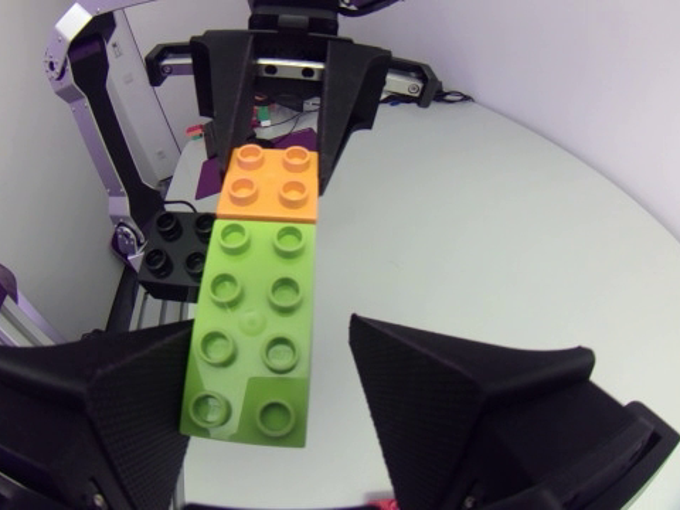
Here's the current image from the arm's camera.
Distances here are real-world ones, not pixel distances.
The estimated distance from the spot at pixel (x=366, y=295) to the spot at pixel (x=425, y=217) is 18.6 centimeters.
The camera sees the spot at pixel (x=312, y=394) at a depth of 33.2 centimeters.
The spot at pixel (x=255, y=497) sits 24.6 centimeters from the camera.
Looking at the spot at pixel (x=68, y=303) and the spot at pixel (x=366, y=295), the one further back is the spot at pixel (x=68, y=303).
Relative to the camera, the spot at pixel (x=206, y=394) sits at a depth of 7.3 centimeters.
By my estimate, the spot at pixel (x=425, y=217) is 52.5 centimeters from the camera.
